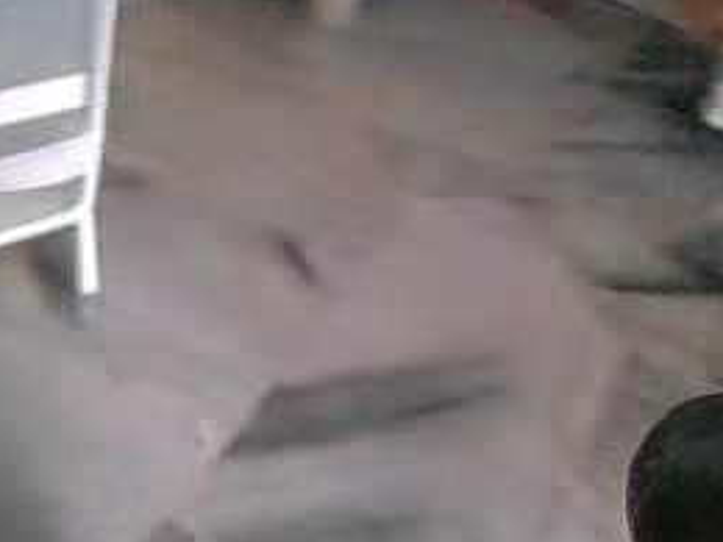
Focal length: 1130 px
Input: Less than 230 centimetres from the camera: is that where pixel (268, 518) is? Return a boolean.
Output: True
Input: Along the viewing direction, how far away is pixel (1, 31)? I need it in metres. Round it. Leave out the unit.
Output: 0.78
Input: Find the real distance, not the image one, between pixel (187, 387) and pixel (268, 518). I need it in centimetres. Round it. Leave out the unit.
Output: 17
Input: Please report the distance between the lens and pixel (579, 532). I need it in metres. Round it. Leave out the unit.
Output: 1.09
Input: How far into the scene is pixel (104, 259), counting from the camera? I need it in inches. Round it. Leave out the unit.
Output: 48
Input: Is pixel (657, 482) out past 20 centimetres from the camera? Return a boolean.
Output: False
